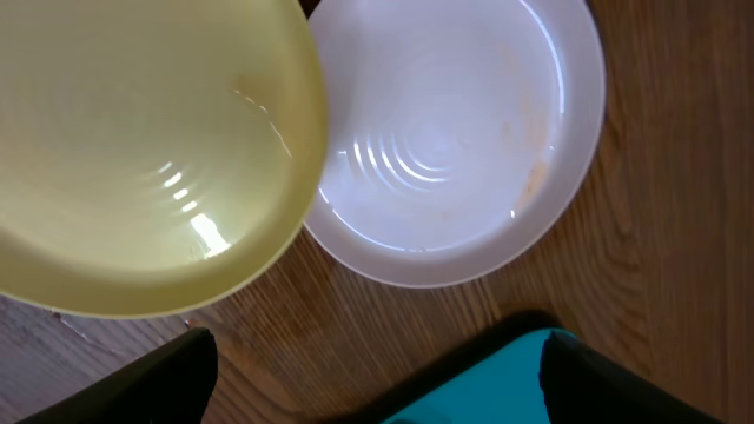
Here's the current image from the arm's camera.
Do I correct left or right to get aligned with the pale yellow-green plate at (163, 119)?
Left, no doubt.
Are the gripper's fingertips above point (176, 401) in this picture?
Yes.
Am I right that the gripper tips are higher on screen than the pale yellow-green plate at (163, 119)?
No.
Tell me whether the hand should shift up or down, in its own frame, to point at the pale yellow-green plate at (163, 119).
It's up.
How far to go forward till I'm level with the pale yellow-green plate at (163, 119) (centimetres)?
The pale yellow-green plate at (163, 119): 11.0 cm.
